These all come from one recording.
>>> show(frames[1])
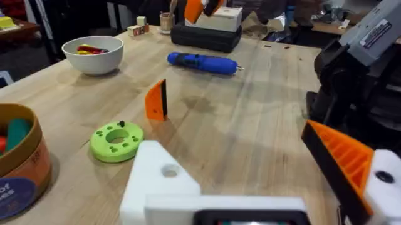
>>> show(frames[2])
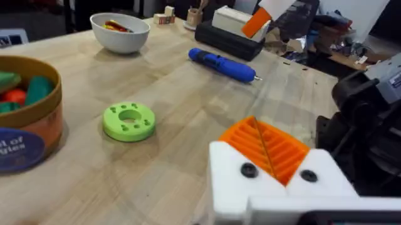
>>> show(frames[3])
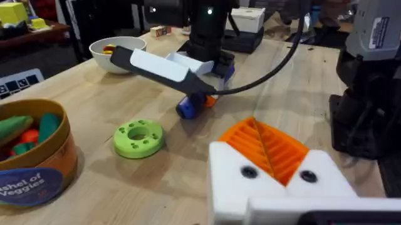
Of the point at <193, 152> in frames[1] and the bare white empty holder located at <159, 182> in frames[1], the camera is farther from the point at <193, 152> in frames[1].
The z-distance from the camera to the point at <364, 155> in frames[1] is 6 in.
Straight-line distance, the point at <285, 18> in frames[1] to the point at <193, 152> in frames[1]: 64 in.
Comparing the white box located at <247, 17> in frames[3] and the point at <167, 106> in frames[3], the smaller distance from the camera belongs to the point at <167, 106> in frames[3].
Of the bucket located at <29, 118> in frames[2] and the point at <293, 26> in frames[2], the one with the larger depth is the point at <293, 26> in frames[2].
